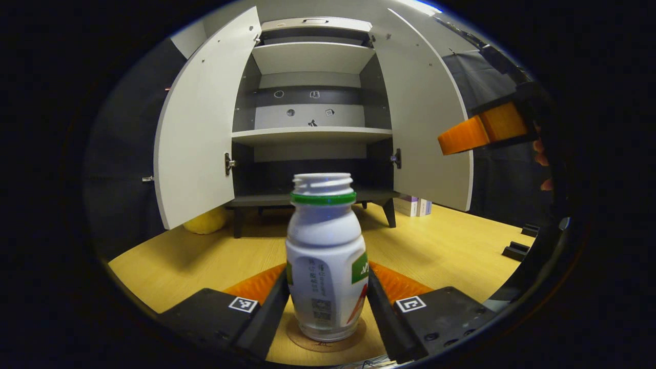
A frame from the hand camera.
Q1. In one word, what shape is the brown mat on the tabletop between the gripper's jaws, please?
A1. Round

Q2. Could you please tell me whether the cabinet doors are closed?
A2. No, they are open.

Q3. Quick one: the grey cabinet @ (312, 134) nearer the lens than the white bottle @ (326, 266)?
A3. No.

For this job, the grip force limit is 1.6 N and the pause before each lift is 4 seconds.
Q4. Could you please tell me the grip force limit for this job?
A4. 1.6 N

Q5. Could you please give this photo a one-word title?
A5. Bottle

